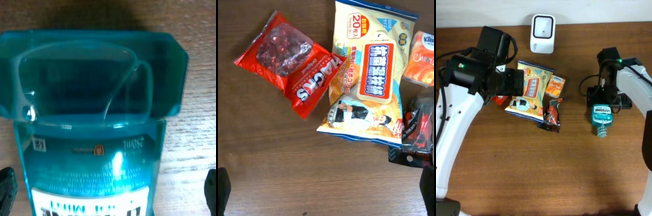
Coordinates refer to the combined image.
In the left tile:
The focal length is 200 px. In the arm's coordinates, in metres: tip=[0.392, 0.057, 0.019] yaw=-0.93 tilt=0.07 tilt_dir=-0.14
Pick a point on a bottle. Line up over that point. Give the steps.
Bottle: pixel (87, 114)
Going straight down, the gripper lands at: (109, 178)
Gap right in the picture: about -0.009 m
Gap up in the picture: about 0.039 m
Picture right, in the arm's axes = (cos(yaw), sin(yaw)) = (cos(-0.93), sin(-0.93)) = (0.598, -0.802)
Picture up, in the arm's axes = (-sin(yaw), cos(yaw)) = (0.802, 0.598)
Move = gap right * picture right + gap up * picture up = -0.009 * (0.598, -0.802) + 0.039 * (0.802, 0.598) = (0.026, 0.031) m
New position = tip + move = (0.392, 0.057) + (0.026, 0.031) = (0.418, 0.088) m
Distance to move = sqrt(0.026^2 + 0.031^2) = 0.040 m
Lined up already (within 0.02 m)? 0.040 >= 0.02, so no
